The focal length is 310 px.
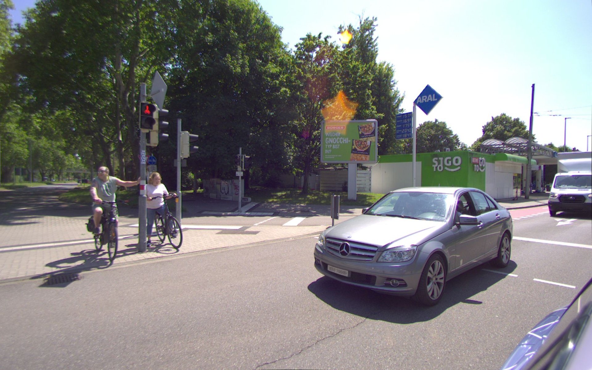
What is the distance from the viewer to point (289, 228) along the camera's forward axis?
32.4 feet

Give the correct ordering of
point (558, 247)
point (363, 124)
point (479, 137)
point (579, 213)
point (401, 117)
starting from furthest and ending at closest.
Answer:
point (479, 137), point (401, 117), point (363, 124), point (579, 213), point (558, 247)

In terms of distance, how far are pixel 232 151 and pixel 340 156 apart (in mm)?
7308

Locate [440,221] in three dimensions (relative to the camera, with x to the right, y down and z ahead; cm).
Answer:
(210, 54, 432)

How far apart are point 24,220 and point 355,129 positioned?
17.7 metres

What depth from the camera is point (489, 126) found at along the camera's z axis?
70.2 metres

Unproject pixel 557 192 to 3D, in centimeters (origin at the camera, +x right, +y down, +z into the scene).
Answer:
(1334, 54, 1537)

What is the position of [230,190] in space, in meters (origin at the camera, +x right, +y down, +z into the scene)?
(-4.31, 0.58, 21.36)

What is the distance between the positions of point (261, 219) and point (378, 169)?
1857 cm

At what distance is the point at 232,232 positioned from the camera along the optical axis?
9057mm

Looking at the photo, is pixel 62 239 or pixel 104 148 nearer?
pixel 62 239

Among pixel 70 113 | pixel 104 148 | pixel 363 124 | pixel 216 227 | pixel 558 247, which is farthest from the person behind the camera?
pixel 70 113

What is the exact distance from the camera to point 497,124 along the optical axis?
226ft

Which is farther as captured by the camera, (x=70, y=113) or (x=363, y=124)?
(x=70, y=113)

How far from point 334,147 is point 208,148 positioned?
8412 millimetres

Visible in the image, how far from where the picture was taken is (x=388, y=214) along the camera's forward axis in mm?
4996

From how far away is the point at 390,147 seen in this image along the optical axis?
41916mm

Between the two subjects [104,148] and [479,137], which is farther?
[479,137]

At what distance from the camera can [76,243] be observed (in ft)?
24.5

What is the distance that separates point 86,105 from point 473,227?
139ft

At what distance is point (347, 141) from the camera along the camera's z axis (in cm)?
2096

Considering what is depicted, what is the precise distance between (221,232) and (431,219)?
6.39 m

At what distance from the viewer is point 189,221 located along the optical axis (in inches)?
469
